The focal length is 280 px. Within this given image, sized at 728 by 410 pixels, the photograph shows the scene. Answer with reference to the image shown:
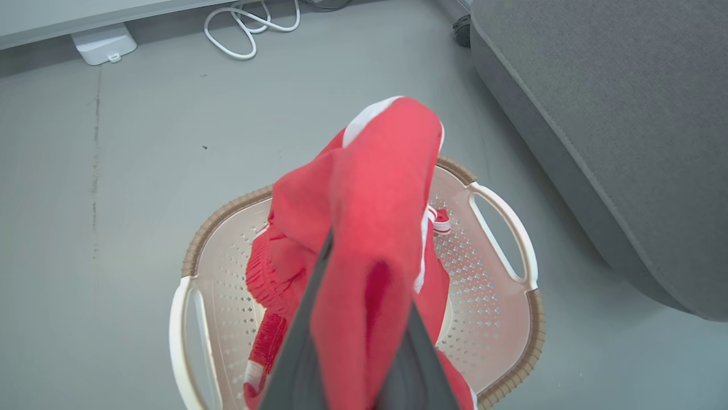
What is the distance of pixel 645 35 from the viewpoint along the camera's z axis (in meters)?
0.26

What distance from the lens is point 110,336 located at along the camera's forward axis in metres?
0.33

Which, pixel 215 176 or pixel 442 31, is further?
pixel 442 31

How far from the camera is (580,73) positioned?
0.33 metres

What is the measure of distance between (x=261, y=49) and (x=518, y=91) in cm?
47.7

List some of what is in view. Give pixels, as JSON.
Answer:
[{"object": "basket", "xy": [503, 205]}]

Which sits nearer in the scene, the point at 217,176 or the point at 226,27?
the point at 217,176

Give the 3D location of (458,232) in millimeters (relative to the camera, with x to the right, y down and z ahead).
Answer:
(110, 40, 325)

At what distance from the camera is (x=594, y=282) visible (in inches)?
16.63

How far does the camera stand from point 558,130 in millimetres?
371

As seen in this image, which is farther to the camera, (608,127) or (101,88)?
(101,88)

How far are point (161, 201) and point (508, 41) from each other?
1.867 feet

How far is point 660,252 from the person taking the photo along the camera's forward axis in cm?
29.3

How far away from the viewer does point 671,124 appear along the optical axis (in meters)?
0.26

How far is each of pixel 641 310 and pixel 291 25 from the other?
81.6 centimetres

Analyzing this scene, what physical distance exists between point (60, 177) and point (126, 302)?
235 mm

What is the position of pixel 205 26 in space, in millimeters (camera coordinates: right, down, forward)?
(-324, -349, 547)

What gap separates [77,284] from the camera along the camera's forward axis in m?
0.34
